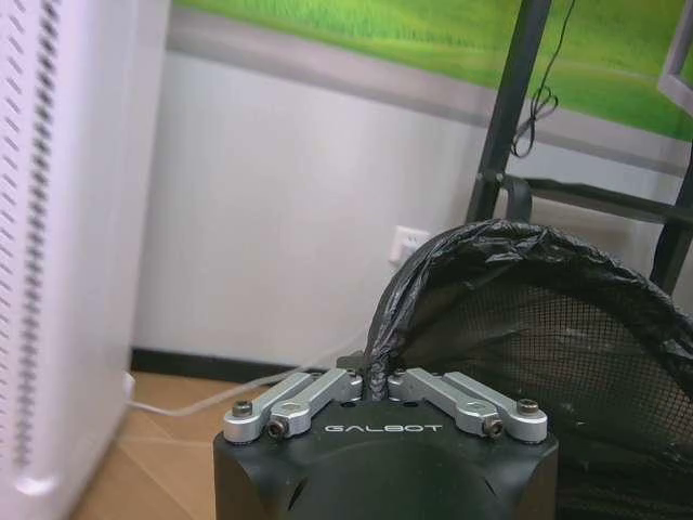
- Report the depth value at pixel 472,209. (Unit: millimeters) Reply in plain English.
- 865 mm or so.
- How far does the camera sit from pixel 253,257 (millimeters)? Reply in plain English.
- Roughly 940 mm from the viewpoint.
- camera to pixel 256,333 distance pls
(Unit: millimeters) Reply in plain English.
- That's 981 mm.
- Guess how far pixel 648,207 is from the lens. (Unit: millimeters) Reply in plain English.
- Looks like 740 mm.
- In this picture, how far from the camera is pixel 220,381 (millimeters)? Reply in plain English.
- Around 982 mm.
